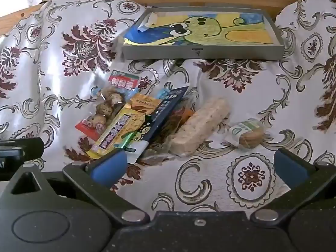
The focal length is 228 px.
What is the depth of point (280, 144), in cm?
31.3
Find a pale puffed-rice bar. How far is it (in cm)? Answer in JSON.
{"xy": [201, 126], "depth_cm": 33.3}
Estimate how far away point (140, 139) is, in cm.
32.2
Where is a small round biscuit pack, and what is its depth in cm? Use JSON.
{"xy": [248, 134], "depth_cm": 30.9}
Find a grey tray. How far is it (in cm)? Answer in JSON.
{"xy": [204, 53], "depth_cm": 46.4}
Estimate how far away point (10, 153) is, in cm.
10.7
